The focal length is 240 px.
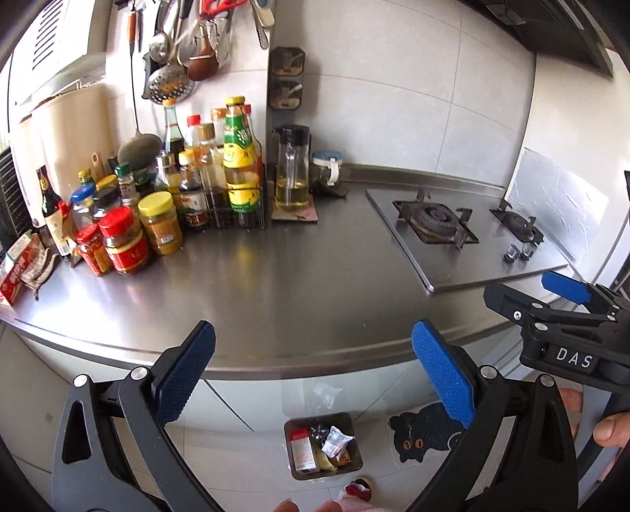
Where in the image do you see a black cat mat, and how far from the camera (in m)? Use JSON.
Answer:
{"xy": [425, 433], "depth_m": 0.791}

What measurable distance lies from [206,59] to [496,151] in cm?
107.4

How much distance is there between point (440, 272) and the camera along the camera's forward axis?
0.421m

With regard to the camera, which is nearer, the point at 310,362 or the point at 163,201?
the point at 310,362

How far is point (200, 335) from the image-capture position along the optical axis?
0.093 meters

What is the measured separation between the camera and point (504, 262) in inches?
18.44

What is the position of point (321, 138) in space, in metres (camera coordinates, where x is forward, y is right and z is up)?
(0.674, 0.017, 0.345)

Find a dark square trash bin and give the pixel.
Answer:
[356,466]

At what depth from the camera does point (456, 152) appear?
0.744 meters

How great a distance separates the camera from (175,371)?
7.0 centimetres

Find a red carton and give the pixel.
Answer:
(15, 272)

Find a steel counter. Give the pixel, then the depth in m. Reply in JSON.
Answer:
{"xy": [315, 275], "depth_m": 0.410}

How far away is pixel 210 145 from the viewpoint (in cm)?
39.8

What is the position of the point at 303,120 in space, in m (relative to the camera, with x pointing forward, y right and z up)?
(0.629, -0.034, 0.386)

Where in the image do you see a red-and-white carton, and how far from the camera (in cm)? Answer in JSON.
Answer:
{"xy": [302, 449], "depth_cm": 53.5}

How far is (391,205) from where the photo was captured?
0.621 meters

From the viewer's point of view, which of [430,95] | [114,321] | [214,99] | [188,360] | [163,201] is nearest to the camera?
[188,360]

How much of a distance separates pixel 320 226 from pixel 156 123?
1.611ft

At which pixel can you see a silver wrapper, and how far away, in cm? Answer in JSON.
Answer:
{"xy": [337, 436], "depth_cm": 56.3}

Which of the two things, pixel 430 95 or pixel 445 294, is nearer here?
pixel 445 294

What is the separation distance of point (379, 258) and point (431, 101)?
0.592 m

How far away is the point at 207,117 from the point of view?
0.470m

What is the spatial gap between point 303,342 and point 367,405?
1.484ft
